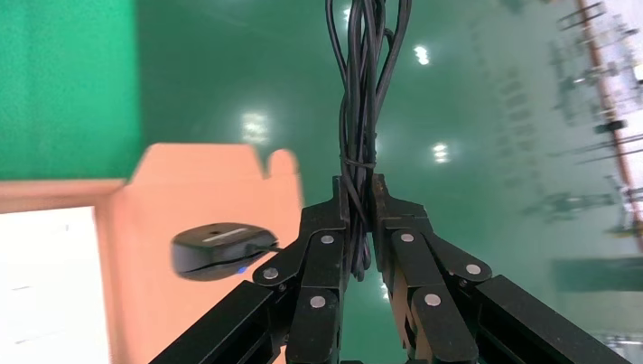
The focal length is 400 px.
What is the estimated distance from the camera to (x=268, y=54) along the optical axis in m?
0.703

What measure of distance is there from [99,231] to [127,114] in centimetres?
15.2

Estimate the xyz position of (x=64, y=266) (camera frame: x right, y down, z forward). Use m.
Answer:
(-0.267, 0.088, 0.414)

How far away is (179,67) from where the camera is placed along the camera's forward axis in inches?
22.45

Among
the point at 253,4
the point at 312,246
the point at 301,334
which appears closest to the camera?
the point at 301,334

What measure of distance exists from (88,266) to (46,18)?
0.287m

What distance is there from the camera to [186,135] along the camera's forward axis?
554mm

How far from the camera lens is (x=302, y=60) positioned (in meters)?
0.763

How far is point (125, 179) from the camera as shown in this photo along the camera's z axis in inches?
17.20

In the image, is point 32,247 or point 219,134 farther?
point 219,134

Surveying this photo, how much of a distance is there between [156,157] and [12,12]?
220mm

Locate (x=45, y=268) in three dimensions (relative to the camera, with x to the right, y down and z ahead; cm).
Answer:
(-27.8, 8.8, 40.3)

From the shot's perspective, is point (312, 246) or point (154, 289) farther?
point (154, 289)

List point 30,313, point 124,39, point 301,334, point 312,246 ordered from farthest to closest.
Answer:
point 124,39 > point 30,313 > point 312,246 > point 301,334

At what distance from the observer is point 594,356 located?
0.072 m

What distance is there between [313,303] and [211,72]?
57.9 centimetres

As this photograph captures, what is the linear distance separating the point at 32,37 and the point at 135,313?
326 millimetres

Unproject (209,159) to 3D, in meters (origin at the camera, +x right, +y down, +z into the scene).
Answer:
(-0.135, -0.027, 0.482)

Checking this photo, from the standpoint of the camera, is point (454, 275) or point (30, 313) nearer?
point (454, 275)

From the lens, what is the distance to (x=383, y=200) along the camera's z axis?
135 millimetres

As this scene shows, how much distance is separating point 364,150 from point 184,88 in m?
0.492

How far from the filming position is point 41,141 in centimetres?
43.0

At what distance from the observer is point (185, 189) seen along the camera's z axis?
45.8 centimetres
